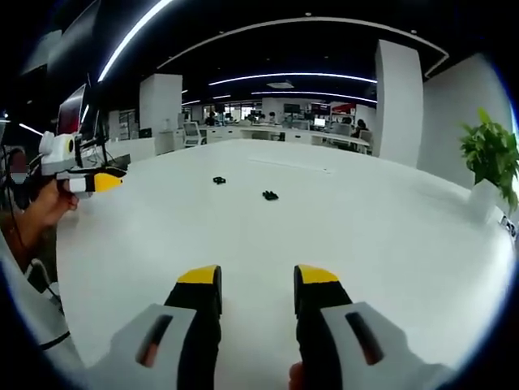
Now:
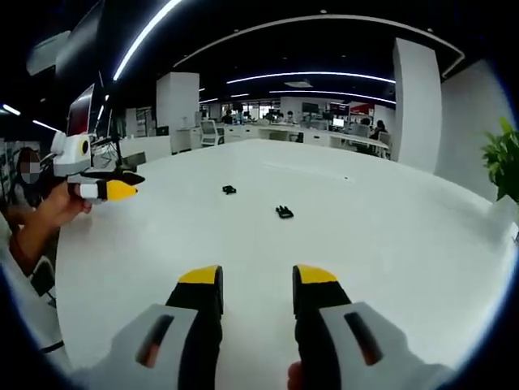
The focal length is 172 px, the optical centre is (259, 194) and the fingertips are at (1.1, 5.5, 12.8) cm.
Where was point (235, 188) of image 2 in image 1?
[225, 179]
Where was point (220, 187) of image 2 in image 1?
[211, 178]
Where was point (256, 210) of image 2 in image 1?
[246, 203]
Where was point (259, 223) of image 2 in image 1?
[249, 216]
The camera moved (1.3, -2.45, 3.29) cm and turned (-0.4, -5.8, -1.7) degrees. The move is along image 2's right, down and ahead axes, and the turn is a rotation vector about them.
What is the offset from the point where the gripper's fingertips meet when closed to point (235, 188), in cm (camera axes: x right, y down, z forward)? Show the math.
In image 1: (225, 179)
Lens distortion: small
Without the rotation = (225, 179) rotated by (0.4, 5.8, 1.7) degrees = (243, 177)
Shift in y = 177 - 188 = -11 px
Pixels from centre = 177 - 194 = -17 px
Depth = (focal length × move down - pixels from centre × move ahead) / shift = (172 × (-2.45) - (-17) × 3.29) / (-11) = (-421.4 - (-55.93)) / (-11) = -365.47 / (-11) = 33.2 cm
Right of the camera = (x - centre x) × depth / focal length = (235 - 259) × 33.2 / 172 = -4.6 cm
Down from the camera = (y - centre y) × depth / focal length = (188 - 194) × 33.2 / 172 = -1.2 cm
From the fingertips = (right, down, depth) - fingertips = (-4.6, -1.2, 33.2) - (1.1, 5.5, 12.8) = (-5.7, -6.7, 20.4) cm
Between the fingers? no
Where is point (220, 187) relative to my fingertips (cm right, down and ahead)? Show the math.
In image 1: (211, 178)
Lens distortion: too large to triangulate
Depth by eye ≈ 36.0 cm
Right of the camera = (x - centre x) × depth / focal length = (220 - 259) × 36.0 / 172 = -8.2 cm
Down from the camera = (y - centre y) × depth / focal length = (187 - 194) × 36.0 / 172 = -1.5 cm
From the fingertips = (right, down, depth) - fingertips = (-8.2, -1.5, 36.0) - (1.1, 5.5, 12.8) = (-9.3, -7.0, 23.2) cm
Between the fingers? no
